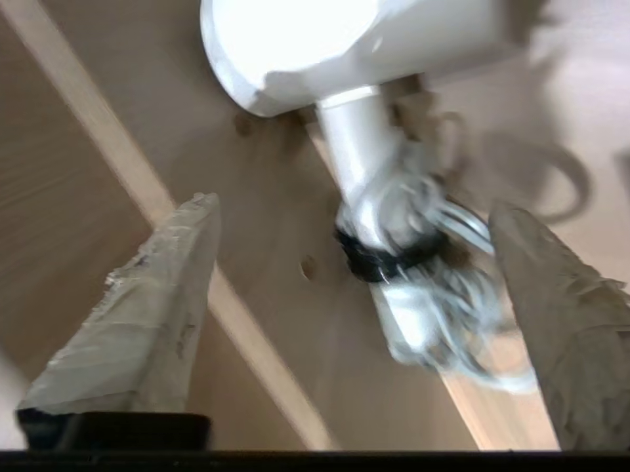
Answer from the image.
**Question:** How far off is the dryer at <352, 78> from point <453, 284>? Roughly is fine.
**Answer:** Approximately 12cm.

**Question:** how far away is the dryer at <352, 78> from the camera in this shot
Roughly is fine.
**Answer:** Approximately 19cm.

**Question:** Point <453, 284> is how far from the camera? Roughly is fine.
**Answer:** Approximately 24cm.

**Question:** Taking 30cm as the threshold, is point <239, 189> beyond it from the camera? True or false?
**Answer:** False.

**Question:** Compute the depth of point <115, 259> in camera coordinates. Roughly is fine.
**Answer:** Approximately 15cm.

**Question:** So how far away from us is point <466, 172> in this picture? Roughly is fine.
**Answer:** Approximately 23cm.

